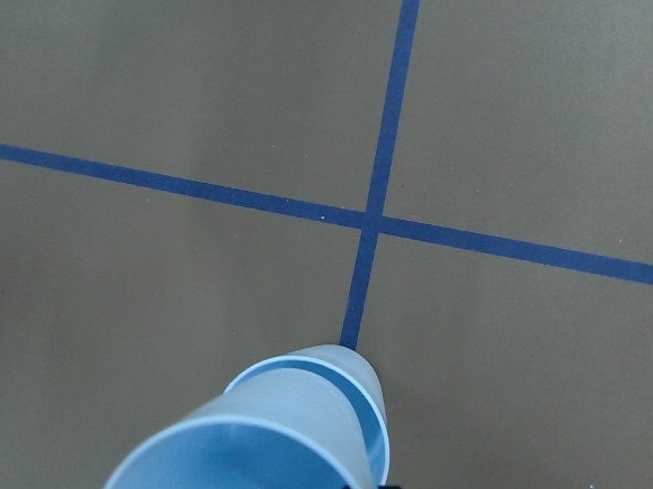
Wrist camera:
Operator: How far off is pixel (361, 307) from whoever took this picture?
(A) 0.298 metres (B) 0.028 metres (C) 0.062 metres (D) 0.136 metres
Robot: (A)
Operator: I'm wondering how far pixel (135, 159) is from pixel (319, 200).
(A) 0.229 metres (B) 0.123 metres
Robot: (B)
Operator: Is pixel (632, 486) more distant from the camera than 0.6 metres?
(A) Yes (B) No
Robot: (B)
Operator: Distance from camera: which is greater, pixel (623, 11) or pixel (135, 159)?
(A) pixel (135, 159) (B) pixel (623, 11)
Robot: (A)
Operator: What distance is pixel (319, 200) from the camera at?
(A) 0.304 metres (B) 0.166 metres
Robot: (A)
